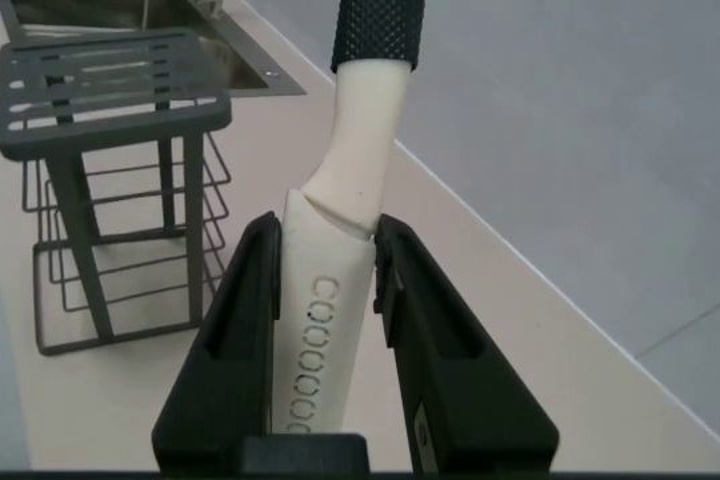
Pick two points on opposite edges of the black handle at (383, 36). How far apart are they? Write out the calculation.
Physical size ≈ 2.0 cm
Edges: (336, 36), (419, 36)
Size in the image = 419 − 336 = 83 px
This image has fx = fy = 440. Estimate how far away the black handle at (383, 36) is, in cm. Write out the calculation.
Depth = focal length × physical size / size in the image = 440 × 2.0 / 83 = 10.6 cm
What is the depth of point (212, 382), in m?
0.07
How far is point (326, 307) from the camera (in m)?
0.12
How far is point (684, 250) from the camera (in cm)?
40.2
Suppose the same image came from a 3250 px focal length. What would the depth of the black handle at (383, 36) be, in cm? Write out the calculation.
Depth = focal length × physical size / size in the image = 3250 × 2.0 / 83 = 78.3 cm
